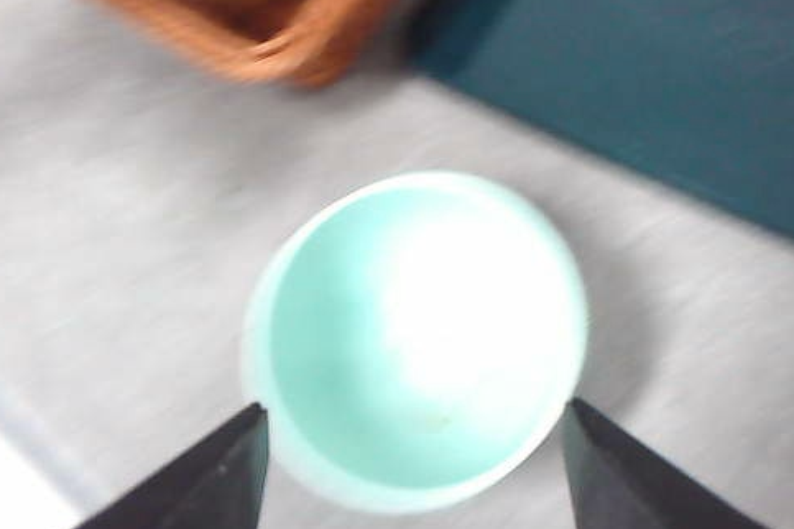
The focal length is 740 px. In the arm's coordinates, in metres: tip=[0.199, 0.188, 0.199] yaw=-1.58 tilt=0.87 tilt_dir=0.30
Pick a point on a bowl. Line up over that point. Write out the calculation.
Bowl: pixel (411, 363)
Going straight down, the gripper lands at: (576, 524)
Error right in the image ≈ -0.062 m
Error up in the image ≈ 0.065 m
Image right, in the arm's axes = (cos(yaw), sin(yaw)) = (cos(-1.58), sin(-1.58)) = (-0.009, -1.000)
Image up, in the arm's axes = (-sin(yaw), cos(yaw)) = (1.000, -0.009)
Move = error right × image right + error up × image up = -0.062 × (-0.009, -1.000) + 0.065 × (1.000, -0.009) = (0.066, 0.061) m
New position = tip + move = (0.199, 0.188) + (0.066, 0.061) = (0.265, 0.249) m
Length of the move = √(0.066² + 0.061²) = 0.090 m
Lined up before the move (within 0.02 m)? 0.090 ≥ 0.02, so no
